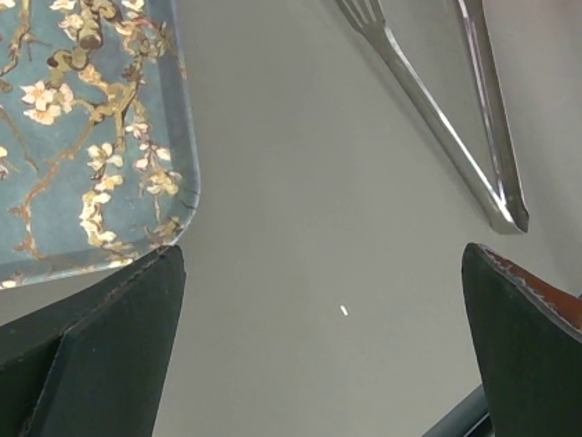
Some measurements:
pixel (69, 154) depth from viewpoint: 11.8 inches.
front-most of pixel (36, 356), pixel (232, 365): Pixel (36, 356).
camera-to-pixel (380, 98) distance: 16.0 inches.
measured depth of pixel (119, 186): 12.3 inches.
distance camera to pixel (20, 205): 11.3 inches.
